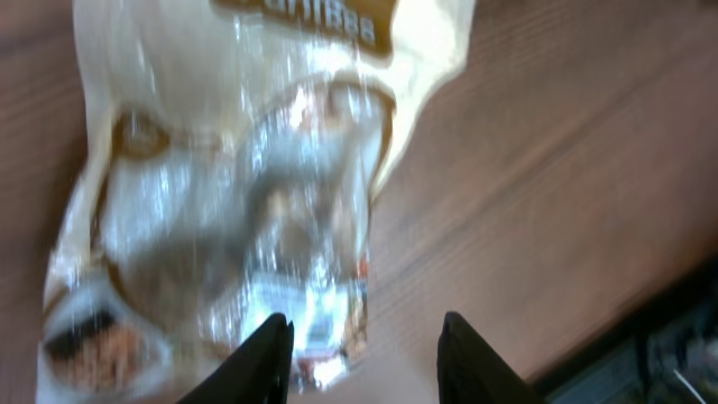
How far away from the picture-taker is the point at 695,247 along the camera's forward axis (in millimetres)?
314

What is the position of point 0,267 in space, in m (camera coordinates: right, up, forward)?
(-0.151, -0.027, 0.152)

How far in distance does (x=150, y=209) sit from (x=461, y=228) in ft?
0.545

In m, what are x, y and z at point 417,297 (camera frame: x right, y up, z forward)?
(0.036, -0.060, 0.232)

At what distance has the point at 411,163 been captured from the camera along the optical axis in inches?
7.70

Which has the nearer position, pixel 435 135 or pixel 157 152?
pixel 157 152

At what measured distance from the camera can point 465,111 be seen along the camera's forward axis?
195mm

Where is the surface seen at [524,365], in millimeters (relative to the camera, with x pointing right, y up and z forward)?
(134, -133, 296)

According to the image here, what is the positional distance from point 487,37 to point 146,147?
0.168 metres

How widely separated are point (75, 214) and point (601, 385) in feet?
1.314

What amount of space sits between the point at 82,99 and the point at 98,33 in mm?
26

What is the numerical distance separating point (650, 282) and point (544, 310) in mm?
113

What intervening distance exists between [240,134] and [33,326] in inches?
5.14

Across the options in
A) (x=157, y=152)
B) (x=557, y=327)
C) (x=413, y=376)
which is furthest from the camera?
(x=557, y=327)

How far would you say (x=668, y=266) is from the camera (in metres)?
0.311

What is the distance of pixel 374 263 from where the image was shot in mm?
211

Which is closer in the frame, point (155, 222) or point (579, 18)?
point (155, 222)

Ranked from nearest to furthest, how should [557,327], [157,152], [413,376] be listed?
1. [157,152]
2. [413,376]
3. [557,327]

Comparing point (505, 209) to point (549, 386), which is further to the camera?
point (549, 386)

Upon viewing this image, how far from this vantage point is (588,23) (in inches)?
7.86

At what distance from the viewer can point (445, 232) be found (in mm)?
220

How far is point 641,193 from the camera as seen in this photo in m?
0.265

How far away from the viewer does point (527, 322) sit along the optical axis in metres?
0.277
